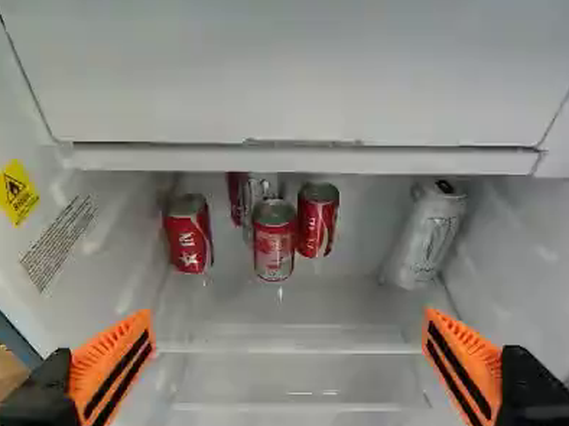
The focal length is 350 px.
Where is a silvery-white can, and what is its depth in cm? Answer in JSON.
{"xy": [429, 233], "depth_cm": 40.4}
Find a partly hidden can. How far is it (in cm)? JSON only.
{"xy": [239, 197], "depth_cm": 48.6}
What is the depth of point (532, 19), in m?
0.181
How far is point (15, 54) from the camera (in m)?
0.187
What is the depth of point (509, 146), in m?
0.244
